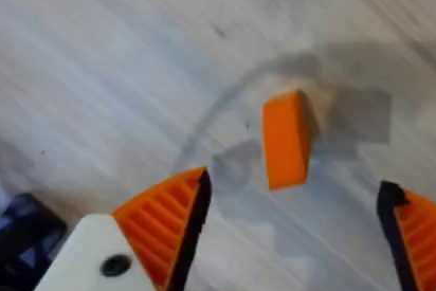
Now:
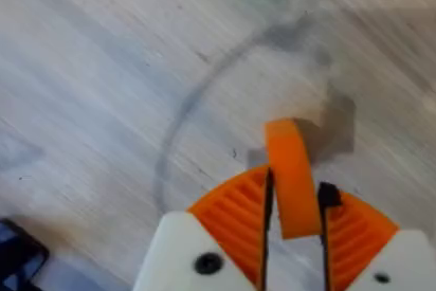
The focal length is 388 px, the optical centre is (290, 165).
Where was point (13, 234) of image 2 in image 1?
[32, 208]
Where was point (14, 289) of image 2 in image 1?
[31, 262]
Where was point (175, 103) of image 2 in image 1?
[192, 76]
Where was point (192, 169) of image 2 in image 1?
[207, 141]
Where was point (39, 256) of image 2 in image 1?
[57, 231]
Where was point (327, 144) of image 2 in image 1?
[335, 114]
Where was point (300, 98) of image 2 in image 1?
[310, 71]
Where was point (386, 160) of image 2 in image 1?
[391, 129]
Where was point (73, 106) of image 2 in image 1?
[96, 81]
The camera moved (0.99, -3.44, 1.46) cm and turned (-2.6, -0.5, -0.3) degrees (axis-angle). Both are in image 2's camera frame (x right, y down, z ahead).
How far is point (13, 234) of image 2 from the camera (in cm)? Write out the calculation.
Match in image 1: (32, 208)
Lens distortion: small
With the camera's turn undone = (32, 208) rotated by (2.6, 0.5, 0.3) degrees = (38, 189)
Parallax in y = 189 - 234 = -45 px
Pixels from centre = 189 - 165 = 24 px
Depth = (focal length * move down - pixels from centre * move ahead) / parallax = (388 * (-3.44) - 24 * 1.46) / (-45) = (-1334.72 - 35.04) / (-45) = -1369.76 / (-45) = 30.4 cm
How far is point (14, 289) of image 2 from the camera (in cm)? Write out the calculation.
Match in image 1: (31, 262)
Lens distortion: small
With the camera's turn undone = (31, 262) rotated by (2.6, 0.5, 0.3) degrees = (38, 242)
Parallax in y = 242 - 289 = -47 px
Pixels from centre = 242 - 165 = 77 px
Depth = (focal length * move down - pixels from centre * move ahead) / parallax = (388 * (-3.44) - 77 * 1.46) / (-47) = (-1334.72 - 112.42) / (-47) = -1447.14 / (-47) = 30.8 cm
